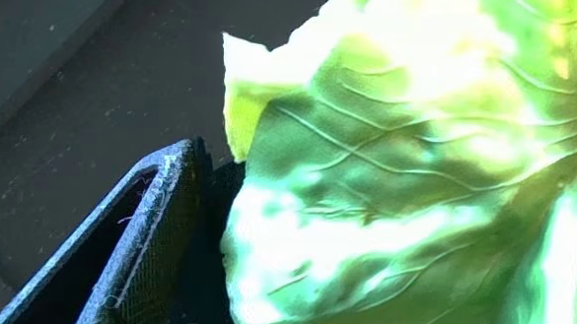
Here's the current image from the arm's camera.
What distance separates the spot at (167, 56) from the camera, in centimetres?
approx. 18 centimetres
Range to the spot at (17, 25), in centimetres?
approx. 17 centimetres
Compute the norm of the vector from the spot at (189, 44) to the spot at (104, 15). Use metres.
approx. 0.02 metres
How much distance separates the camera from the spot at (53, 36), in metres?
approx. 0.17 metres
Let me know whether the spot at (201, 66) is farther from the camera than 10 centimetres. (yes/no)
yes
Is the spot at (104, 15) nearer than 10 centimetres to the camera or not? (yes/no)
no
